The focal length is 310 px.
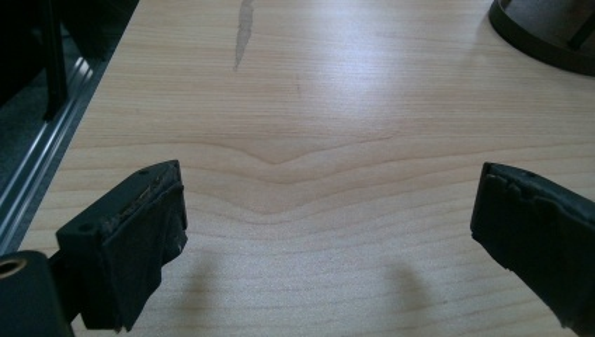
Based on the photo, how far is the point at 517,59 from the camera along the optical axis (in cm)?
19.8

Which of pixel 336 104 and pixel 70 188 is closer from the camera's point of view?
pixel 70 188

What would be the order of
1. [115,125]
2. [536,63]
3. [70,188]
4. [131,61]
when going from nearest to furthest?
[70,188], [115,125], [131,61], [536,63]

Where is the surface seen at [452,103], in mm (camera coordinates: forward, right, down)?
(168, 86, -36)

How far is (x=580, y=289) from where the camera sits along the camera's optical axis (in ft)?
0.205

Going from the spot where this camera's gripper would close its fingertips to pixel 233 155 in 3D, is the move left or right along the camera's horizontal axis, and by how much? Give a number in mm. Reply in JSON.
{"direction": "left", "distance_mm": 38}

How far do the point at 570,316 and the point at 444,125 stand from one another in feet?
0.356

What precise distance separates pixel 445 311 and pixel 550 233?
0.051 m

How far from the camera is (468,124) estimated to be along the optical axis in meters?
0.159

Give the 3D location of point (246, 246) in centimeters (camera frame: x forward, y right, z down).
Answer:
(11.3, -1.9, 2.9)

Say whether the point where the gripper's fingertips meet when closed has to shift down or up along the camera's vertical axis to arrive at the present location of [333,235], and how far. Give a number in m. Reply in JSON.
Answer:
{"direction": "down", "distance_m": 0.018}

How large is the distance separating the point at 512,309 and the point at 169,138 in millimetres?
153

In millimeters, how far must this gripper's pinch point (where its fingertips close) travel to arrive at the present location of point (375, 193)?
29

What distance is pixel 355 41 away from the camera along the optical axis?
0.650 feet

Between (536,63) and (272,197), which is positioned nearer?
(272,197)

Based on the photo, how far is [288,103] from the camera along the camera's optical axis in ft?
0.525

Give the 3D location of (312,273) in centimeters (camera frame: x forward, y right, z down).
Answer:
(10.9, 0.5, 3.7)

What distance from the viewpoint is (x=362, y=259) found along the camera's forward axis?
4.46 inches

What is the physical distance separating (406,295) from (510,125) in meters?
0.114

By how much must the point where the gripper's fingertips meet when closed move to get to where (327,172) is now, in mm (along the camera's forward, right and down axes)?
(22, 4, -6)

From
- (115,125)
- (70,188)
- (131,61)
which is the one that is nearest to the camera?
(70,188)

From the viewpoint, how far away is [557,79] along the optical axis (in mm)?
187

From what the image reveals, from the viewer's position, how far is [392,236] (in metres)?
0.119

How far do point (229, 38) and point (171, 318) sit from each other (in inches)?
6.33

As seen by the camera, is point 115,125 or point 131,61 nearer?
point 115,125

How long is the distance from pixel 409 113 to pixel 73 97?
4.075ft

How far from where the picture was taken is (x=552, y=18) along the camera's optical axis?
0.208m
